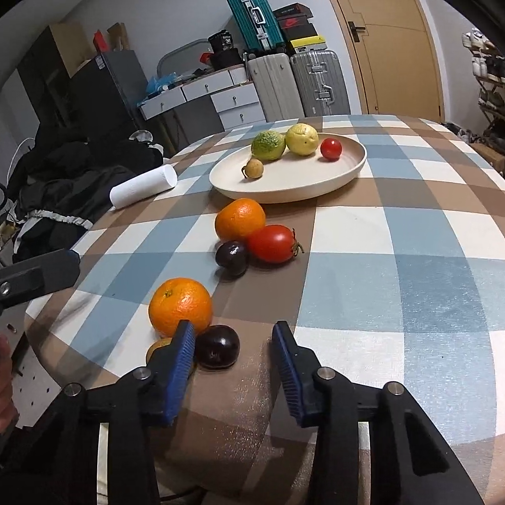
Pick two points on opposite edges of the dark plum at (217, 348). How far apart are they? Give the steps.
True size ~ 2.5 cm
Edges: (217, 324), (217, 370)
Apparent size = 370 - 324 = 46 px
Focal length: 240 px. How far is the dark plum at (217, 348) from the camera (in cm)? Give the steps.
Distance from the camera = focal length * true size / apparent size = 240 * 2.5 / 46 = 13.0 cm
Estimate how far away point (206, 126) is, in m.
2.13
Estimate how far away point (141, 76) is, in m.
1.70
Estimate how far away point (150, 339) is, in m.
0.17
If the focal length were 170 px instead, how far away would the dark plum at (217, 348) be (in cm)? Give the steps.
Distance from the camera = focal length * true size / apparent size = 170 * 2.5 / 46 = 9.2 cm
